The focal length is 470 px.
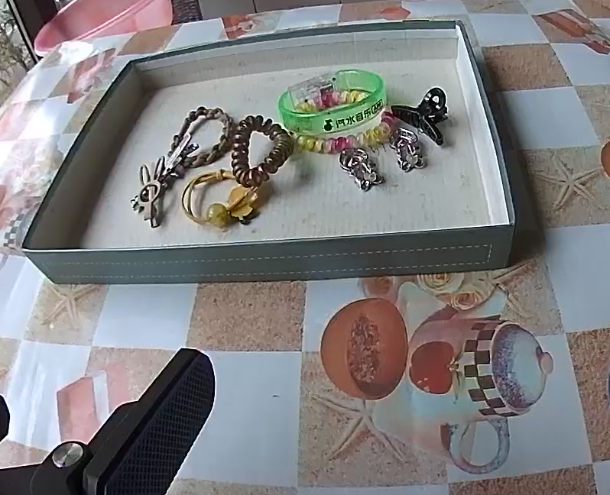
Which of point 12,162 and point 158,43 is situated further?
point 158,43

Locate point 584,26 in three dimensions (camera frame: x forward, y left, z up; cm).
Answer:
(34.9, -25.5, 21.1)

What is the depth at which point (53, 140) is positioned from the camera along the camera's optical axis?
384mm

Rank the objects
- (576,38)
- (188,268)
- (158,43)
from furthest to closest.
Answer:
(158,43), (576,38), (188,268)

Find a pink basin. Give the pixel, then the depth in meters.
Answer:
(110, 4), 1.092 meters

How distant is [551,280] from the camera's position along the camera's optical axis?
0.702 ft

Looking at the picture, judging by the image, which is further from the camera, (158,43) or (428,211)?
(158,43)

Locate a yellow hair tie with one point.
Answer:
[221,199]

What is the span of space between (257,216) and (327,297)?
0.07 metres

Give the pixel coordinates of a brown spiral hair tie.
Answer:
(261, 150)

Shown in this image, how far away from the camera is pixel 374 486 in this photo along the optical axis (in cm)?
17.8

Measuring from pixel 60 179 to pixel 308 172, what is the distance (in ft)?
0.59

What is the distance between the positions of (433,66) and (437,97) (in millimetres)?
75

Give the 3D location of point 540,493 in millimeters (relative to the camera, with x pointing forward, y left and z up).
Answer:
(157, -91, -104)

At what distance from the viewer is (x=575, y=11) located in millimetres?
374

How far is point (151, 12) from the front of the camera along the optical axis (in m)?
0.91

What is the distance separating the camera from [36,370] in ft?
0.81

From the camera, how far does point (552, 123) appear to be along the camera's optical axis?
28.0cm

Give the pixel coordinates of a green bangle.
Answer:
[333,108]

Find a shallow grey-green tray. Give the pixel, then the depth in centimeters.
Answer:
(270, 263), 23.6 centimeters

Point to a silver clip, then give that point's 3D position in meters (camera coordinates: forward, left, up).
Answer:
(156, 184), at (0.300, 0.100, 0.040)

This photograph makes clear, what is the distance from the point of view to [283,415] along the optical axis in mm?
206

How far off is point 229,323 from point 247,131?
123 mm
